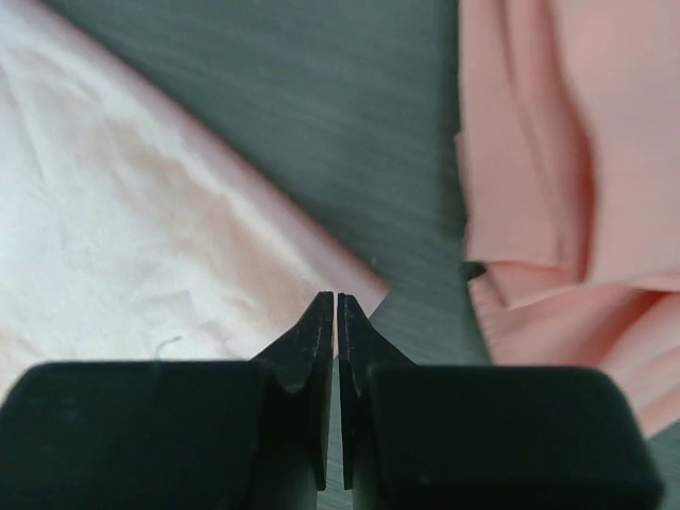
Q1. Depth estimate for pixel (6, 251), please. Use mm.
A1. 213 mm

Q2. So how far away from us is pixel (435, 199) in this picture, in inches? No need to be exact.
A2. 8 in

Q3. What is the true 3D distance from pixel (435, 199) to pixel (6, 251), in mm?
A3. 220 mm

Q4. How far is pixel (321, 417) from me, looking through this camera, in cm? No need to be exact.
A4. 8 cm

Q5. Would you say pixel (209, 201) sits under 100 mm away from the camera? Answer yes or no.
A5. no

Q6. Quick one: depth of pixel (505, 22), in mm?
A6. 169 mm

